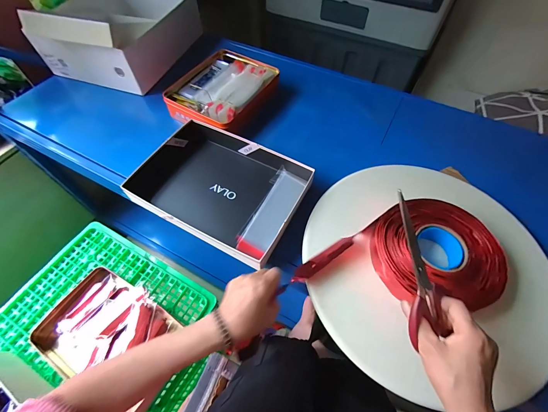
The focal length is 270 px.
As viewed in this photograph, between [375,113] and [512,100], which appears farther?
[512,100]

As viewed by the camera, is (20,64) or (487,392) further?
(20,64)

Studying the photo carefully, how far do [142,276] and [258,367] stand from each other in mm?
393

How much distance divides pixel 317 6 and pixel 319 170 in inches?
36.21

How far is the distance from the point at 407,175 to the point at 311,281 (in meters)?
0.29

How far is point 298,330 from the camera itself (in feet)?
2.70

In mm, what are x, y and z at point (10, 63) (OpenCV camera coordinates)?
(-726, -392, 739)

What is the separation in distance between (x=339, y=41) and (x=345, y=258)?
1.15 m

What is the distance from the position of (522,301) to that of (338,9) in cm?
115.4

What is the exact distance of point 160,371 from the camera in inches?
12.26

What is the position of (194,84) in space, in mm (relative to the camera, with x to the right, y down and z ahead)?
(-202, -309, 684)

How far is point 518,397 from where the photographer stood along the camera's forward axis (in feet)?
1.18

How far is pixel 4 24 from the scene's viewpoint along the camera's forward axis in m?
0.67

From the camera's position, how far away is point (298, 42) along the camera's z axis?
131.0 cm

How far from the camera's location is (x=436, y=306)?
32.1 cm

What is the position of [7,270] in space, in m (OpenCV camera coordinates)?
(-1.042, 0.250, 1.048)

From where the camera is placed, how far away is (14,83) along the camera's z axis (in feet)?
2.71

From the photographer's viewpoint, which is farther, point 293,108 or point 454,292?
point 293,108

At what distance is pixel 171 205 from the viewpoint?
22.30 inches

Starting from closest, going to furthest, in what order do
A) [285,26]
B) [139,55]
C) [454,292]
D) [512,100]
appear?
[454,292]
[139,55]
[512,100]
[285,26]

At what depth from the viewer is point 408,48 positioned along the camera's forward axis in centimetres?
111.9

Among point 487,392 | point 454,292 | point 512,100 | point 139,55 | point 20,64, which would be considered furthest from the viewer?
point 512,100

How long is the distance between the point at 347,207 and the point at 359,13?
955 mm
